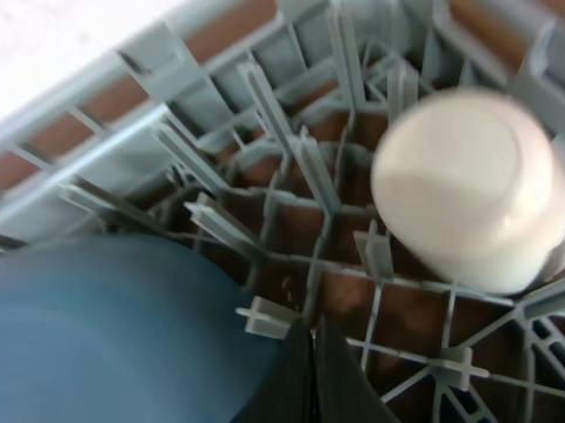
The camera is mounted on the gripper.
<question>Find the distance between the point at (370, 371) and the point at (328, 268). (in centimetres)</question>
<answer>Approximately 6.1 centimetres.</answer>
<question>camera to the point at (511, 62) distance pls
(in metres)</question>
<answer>It's 0.180 metres away.</answer>
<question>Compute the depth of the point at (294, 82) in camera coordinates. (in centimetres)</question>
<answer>Around 28.6 centimetres.</answer>
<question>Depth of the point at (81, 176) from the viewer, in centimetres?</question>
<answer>About 25.9 centimetres from the camera.</answer>
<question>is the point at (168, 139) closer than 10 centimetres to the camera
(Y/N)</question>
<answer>N</answer>
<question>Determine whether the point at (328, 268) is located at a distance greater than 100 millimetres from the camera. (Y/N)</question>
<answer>Y</answer>
